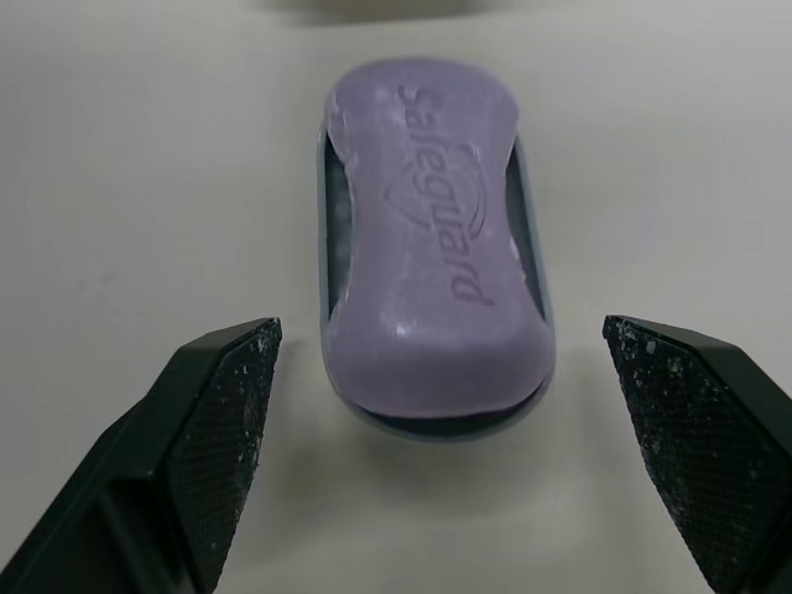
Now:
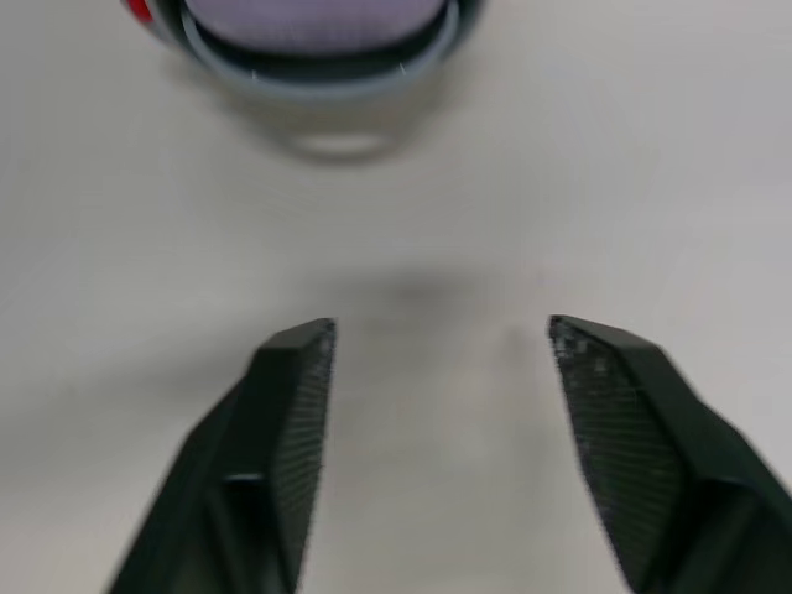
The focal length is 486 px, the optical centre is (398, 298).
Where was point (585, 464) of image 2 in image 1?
on the gripper
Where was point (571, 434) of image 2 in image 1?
moved
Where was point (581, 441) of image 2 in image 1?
on the gripper
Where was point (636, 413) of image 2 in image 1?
on the gripper
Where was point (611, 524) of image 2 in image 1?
on the gripper
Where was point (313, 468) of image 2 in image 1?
on the gripper
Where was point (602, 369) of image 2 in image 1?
on the gripper
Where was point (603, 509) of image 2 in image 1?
on the gripper
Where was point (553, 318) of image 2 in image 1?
on the gripper
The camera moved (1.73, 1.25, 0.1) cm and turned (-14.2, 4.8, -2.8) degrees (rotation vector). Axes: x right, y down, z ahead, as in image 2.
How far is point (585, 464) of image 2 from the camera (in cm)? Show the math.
Match in image 1: it moves with the camera, so can't triangulate
Estimated depth: about 8.5 cm
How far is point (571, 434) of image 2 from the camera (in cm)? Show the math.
Match in image 1: it moved, so can't triangulate
Estimated depth: about 9.0 cm
